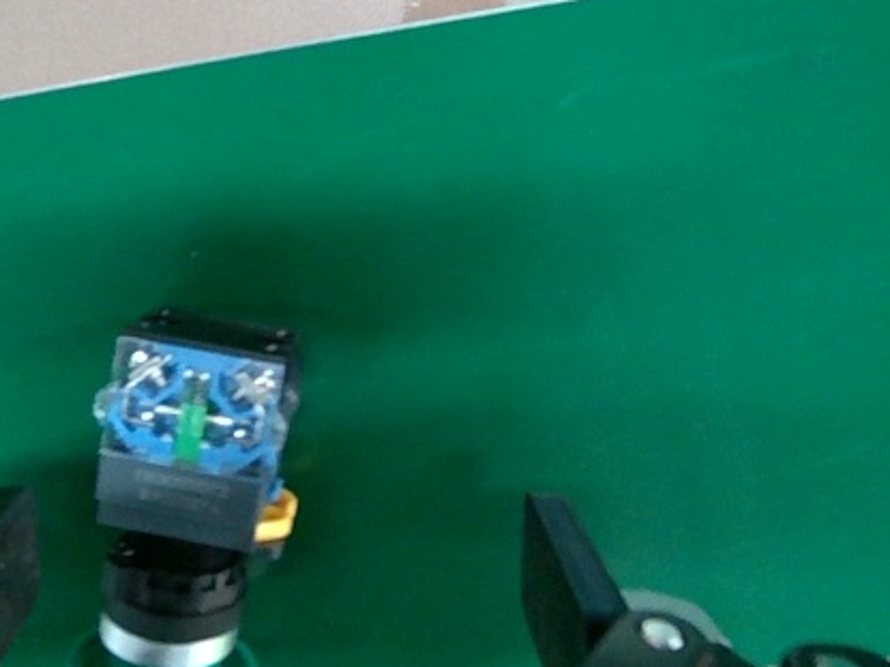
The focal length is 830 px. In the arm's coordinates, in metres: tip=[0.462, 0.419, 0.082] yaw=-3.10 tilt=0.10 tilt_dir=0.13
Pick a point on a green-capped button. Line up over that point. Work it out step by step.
Green-capped button: at (189, 434)
Going straight down, the gripper lands at: (302, 467)
Offset right in the picture: about -0.016 m
Offset up in the picture: about 0.020 m
Picture right, in the arm's axes = (cos(yaw), sin(yaw)) = (cos(-3.10), sin(-3.10)) = (-0.999, -0.042)
Picture up, in the arm's axes = (-sin(yaw), cos(yaw)) = (0.042, -0.999)
Move = offset right * picture right + offset up * picture up = -0.016 * (-0.999, -0.042) + 0.020 * (0.042, -0.999) = (0.017, -0.019) m
Target = tip + move = (0.462, 0.419) + (0.017, -0.019) = (0.479, 0.400) m
Distance to move = sqrt(0.017^2 + (-0.019)^2) = 0.025 m
Already lined up (within 0.02 m)? 0.025 >= 0.02, so no
